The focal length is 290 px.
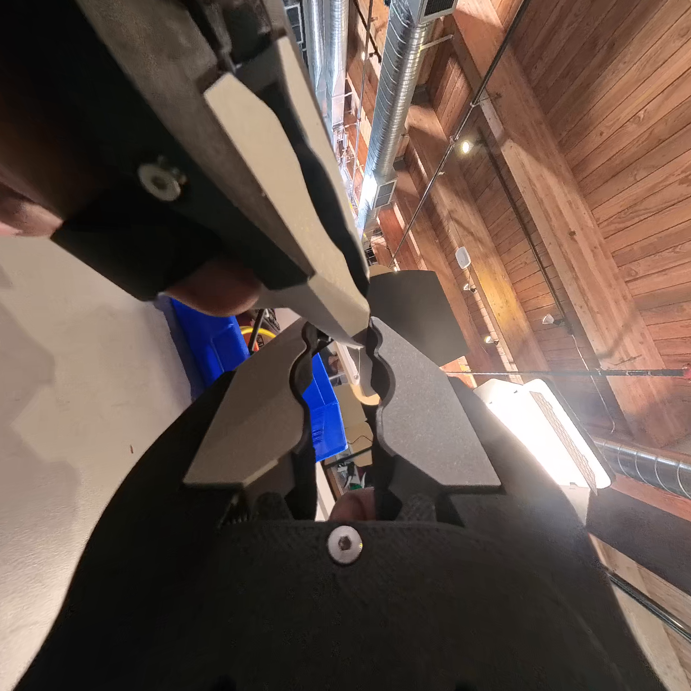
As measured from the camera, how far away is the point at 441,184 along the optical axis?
370.5 cm

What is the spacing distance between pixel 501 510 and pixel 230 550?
5.3 cm

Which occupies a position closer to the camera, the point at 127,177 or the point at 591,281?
the point at 127,177

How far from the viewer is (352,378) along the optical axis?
26.57 inches

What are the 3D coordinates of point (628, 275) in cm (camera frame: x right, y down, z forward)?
(225.9, -55.6, 231.4)

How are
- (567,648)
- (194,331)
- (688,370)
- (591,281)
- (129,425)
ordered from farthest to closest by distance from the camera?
(591,281)
(688,370)
(194,331)
(129,425)
(567,648)

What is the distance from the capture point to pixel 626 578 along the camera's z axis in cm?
330.4

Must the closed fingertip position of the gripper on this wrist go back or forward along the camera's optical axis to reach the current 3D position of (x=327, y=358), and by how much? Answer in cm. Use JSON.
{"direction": "forward", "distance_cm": 139.0}

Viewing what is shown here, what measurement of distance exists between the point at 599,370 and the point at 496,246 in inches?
78.22

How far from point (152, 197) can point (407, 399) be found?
3.07 inches

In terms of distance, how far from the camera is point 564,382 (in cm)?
333.8

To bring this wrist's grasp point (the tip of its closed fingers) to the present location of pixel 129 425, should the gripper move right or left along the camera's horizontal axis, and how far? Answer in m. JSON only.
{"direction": "left", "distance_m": 0.120}

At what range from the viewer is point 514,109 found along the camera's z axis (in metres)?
2.454

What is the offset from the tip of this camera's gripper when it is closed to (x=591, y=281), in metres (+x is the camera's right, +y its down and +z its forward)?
(1.991, -0.500, 2.189)

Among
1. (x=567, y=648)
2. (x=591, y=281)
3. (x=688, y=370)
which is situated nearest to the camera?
(x=567, y=648)

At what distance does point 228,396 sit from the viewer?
0.084 m

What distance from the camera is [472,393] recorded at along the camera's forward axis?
0.089m

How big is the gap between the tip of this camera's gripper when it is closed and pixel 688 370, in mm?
2504

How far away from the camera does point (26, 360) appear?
12.1cm

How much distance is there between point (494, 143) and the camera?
3.049m

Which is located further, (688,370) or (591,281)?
(591,281)

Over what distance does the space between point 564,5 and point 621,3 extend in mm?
440

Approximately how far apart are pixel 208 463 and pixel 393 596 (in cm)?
4.6

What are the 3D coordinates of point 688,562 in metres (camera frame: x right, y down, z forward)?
(2.083, 1.320, 1.762)

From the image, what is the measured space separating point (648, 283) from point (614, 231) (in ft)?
1.570

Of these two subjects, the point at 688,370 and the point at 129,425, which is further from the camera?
the point at 688,370

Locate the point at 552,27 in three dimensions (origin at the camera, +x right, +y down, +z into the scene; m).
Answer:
(1.549, -2.379, 2.172)
